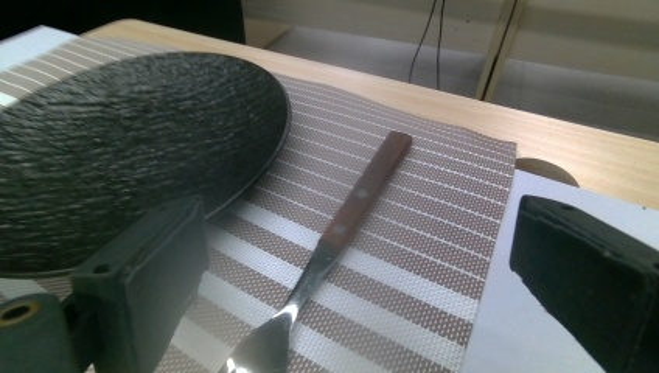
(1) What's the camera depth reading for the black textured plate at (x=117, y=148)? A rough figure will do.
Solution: About 22cm.
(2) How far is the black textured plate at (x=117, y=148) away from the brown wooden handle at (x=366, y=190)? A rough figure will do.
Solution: About 17cm.
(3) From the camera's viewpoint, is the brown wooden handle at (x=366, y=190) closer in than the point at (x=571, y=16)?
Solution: Yes.
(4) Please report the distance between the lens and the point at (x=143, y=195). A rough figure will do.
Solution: About 19cm.
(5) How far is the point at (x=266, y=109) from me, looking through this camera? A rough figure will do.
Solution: About 23cm.
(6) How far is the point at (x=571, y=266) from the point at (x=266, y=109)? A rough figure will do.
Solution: About 19cm.
